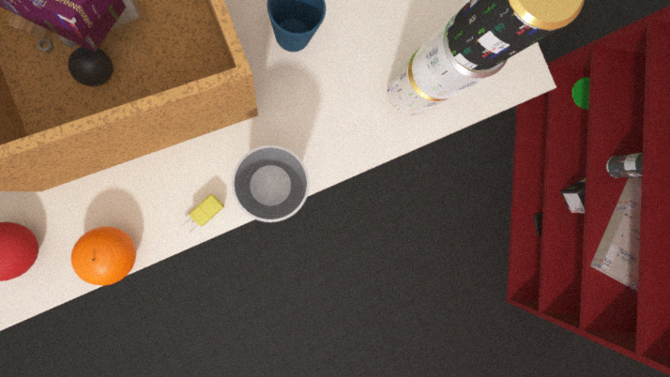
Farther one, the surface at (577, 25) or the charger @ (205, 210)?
surface at (577, 25)
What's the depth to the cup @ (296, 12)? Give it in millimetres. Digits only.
625
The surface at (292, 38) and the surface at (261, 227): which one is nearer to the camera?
surface at (292, 38)
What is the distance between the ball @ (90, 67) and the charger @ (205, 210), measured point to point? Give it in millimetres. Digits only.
227
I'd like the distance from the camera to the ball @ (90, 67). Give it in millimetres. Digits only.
557
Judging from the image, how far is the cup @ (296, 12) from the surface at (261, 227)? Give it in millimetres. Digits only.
788
